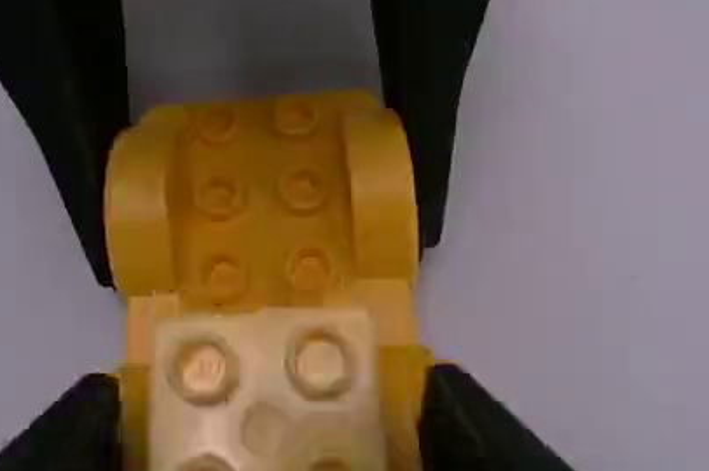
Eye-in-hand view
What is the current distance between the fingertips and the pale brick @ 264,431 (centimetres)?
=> The gap from the gripper tips to the pale brick @ 264,431 is around 0.4 cm.
